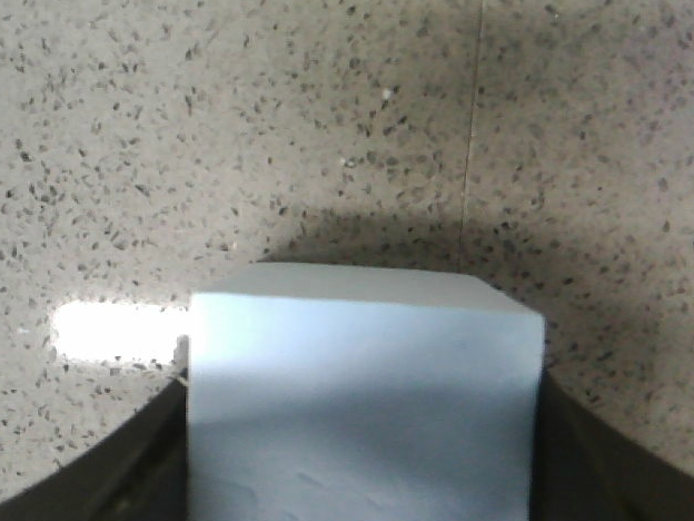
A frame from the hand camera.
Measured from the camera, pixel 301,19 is 14.4 cm away.
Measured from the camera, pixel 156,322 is 15.0 cm away.
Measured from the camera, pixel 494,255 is 15.0 cm away.
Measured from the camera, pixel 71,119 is 14.5 cm away.
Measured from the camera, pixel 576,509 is 7.7 cm away.
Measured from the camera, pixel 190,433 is 9.3 cm away.
